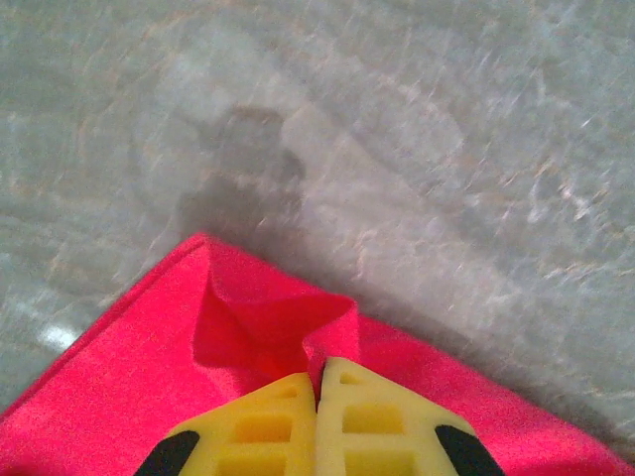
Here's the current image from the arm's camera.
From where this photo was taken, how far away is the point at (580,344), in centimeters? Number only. 20.3
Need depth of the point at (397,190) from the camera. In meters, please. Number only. 0.166
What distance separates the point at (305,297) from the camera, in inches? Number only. 6.5
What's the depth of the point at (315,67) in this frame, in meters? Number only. 0.148
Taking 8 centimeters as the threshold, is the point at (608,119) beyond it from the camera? Yes
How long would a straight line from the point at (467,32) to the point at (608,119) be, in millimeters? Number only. 80
